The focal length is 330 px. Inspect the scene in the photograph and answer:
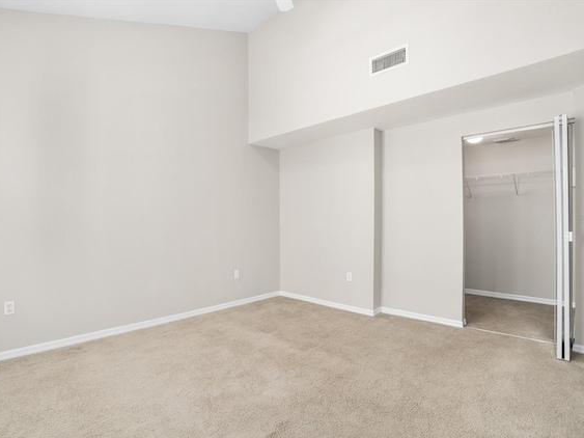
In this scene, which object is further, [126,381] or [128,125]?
[128,125]

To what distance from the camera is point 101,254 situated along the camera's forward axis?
10.8 ft

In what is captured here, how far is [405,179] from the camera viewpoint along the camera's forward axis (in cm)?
394

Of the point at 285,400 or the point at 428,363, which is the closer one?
the point at 285,400

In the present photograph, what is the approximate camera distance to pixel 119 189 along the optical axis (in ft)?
11.2

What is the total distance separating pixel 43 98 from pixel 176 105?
1.31m

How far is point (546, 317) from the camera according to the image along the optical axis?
384 centimetres

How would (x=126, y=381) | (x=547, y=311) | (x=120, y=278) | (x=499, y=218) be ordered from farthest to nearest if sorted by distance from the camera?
(x=499, y=218)
(x=547, y=311)
(x=120, y=278)
(x=126, y=381)

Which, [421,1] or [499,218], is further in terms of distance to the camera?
[499,218]

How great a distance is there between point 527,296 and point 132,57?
582 cm

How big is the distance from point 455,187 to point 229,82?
10.2ft

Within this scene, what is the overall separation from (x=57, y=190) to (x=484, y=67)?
12.6 feet

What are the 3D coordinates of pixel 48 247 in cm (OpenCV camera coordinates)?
(-227, 26, 299)

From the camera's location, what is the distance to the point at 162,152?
373cm

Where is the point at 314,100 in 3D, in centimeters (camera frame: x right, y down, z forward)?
(26, -137, 377)

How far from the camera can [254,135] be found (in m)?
4.53

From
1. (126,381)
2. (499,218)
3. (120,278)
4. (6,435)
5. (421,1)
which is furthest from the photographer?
(499,218)

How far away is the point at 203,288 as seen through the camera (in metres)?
4.11

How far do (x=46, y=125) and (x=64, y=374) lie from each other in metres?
2.19

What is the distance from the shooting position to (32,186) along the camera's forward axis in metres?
2.91

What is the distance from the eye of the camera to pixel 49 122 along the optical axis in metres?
3.00

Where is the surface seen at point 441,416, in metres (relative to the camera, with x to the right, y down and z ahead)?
(0.88, 1.17, 1.96)

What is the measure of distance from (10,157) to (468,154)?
5.59m
